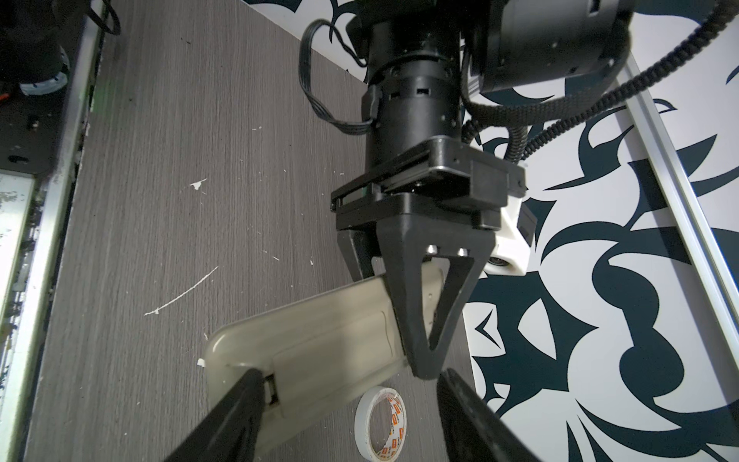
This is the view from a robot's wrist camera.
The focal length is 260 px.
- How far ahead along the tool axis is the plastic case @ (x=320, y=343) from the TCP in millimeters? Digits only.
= 18
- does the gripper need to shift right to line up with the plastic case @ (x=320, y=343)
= no
